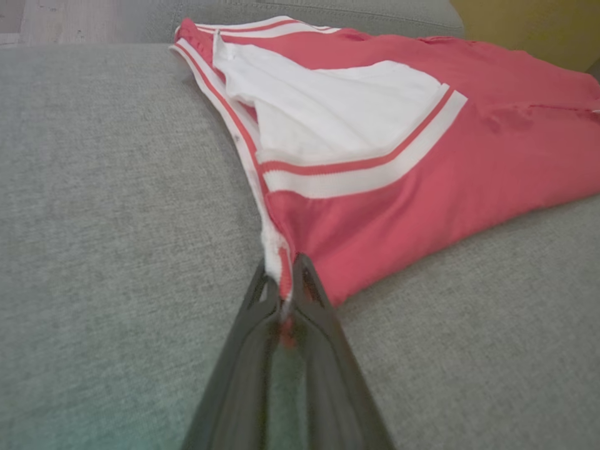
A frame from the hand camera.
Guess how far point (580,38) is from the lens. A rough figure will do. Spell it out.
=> Fifty-seven centimetres
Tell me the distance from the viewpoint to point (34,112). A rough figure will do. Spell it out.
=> Thirteen centimetres
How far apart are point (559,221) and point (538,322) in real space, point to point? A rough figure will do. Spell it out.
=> Eight centimetres
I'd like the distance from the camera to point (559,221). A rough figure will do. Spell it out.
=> Eighteen centimetres
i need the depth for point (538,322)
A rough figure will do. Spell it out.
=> Thirteen centimetres
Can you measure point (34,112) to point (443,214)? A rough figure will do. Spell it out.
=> Nineteen centimetres
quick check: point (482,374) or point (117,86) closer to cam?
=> Point (482,374)
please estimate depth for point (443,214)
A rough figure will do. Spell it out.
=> Fourteen centimetres
